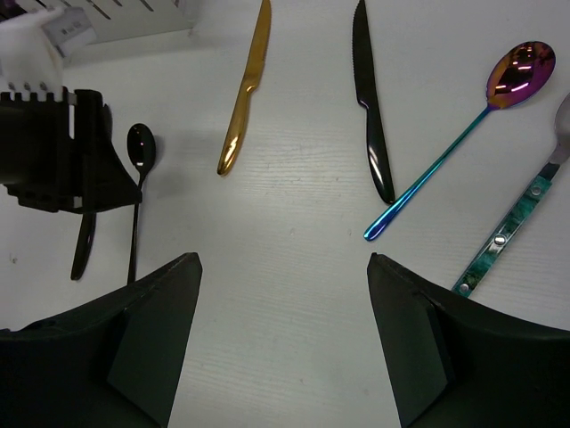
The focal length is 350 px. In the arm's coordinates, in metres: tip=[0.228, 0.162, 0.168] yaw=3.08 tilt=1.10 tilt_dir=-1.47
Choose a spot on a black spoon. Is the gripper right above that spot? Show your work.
Black spoon: pixel (141, 144)
Where the gripper would land: (344, 276)
Gap right in the picture ≈ -0.214 m
Gap up in the picture ≈ 0.144 m
Picture right, in the arm's axes = (cos(yaw), sin(yaw)) = (cos(3.08), sin(3.08)) = (-0.998, 0.062)
Picture up, in the arm's axes = (-sin(yaw), cos(yaw)) = (-0.062, -0.998)
Move = gap right × picture right + gap up × picture up = -0.214 × (-0.998, 0.062) + 0.144 × (-0.062, -0.998) = (0.205, -0.157) m
New position = tip + move = (0.228, 0.162) + (0.205, -0.157) = (0.433, 0.005) m
Distance to move = √(0.205² + (-0.157)²) = 0.258 m
Lined up (within 0.02 m)? 0.258 ≥ 0.02, so no
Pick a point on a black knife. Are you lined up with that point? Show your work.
Black knife: pixel (362, 58)
Where the gripper would land: (344, 276)
Gap right in the picture ≈ 0.026 m
Gap up in the picture ≈ 0.206 m
Picture right, in the arm's axes = (cos(yaw), sin(yaw)) = (cos(3.08), sin(3.08)) = (-0.998, 0.062)
Picture up, in the arm's axes = (-sin(yaw), cos(yaw)) = (-0.062, -0.998)
Move = gap right × picture right + gap up × picture up = 0.026 × (-0.998, 0.062) + 0.206 × (-0.062, -0.998) = (-0.039, -0.204) m
New position = tip + move = (0.228, 0.162) + (-0.039, -0.204) = (0.189, -0.042) m
Distance to move = √((-0.039)² + (-0.204)²) = 0.208 m
Lined up (within 0.02 m)? 0.208 ≥ 0.02, so no
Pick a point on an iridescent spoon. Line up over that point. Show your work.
Iridescent spoon: pixel (525, 69)
Where the gripper would land: (344, 276)
Gap right in the picture ≈ 0.151 m
Gap up in the picture ≈ 0.156 m
Picture right, in the arm's axes = (cos(yaw), sin(yaw)) = (cos(3.08), sin(3.08)) = (-0.998, 0.062)
Picture up, in the arm's axes = (-sin(yaw), cos(yaw)) = (-0.062, -0.998)
Move = gap right × picture right + gap up × picture up = 0.151 × (-0.998, 0.062) + 0.156 × (-0.062, -0.998) = (-0.160, -0.146) m
New position = tip + move = (0.228, 0.162) + (-0.160, -0.146) = (0.068, 0.016) m
Distance to move = √((-0.160)² + (-0.146)²) = 0.217 m
Lined up before the move (within 0.02 m)? 0.217 ≥ 0.02, so no
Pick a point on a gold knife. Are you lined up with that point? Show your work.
Gold knife: pixel (256, 61)
Where the gripper would land: (344, 276)
Gap right in the picture ≈ -0.085 m
Gap up in the picture ≈ 0.227 m
Picture right, in the arm's axes = (cos(yaw), sin(yaw)) = (cos(3.08), sin(3.08)) = (-0.998, 0.062)
Picture up, in the arm's axes = (-sin(yaw), cos(yaw)) = (-0.062, -0.998)
Move = gap right × picture right + gap up × picture up = -0.085 × (-0.998, 0.062) + 0.227 × (-0.062, -0.998) = (0.071, -0.232) m
New position = tip + move = (0.228, 0.162) + (0.071, -0.232) = (0.299, -0.070) m
Distance to move = √(0.071² + (-0.232)²) = 0.243 m
Lined up (within 0.02 m)? 0.243 ≥ 0.02, so no
